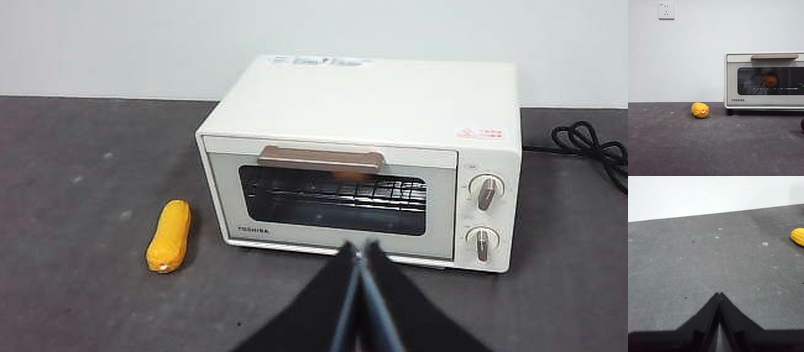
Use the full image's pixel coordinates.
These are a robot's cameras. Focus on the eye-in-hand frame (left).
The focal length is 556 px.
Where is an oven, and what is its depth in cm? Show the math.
Position in the image: (367, 104)
Endpoints: (196, 137), (521, 170)
Apparent size = sqrt((521 - 196)**2 + (170 - 137)**2) = 327 px
Actual size ~ 35.4 cm
Depth = focal length * actual size / apparent size = 556 * 35.4 / 327 = 60.2 cm
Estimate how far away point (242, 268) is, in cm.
71.5
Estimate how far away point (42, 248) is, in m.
0.758
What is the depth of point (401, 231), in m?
0.656
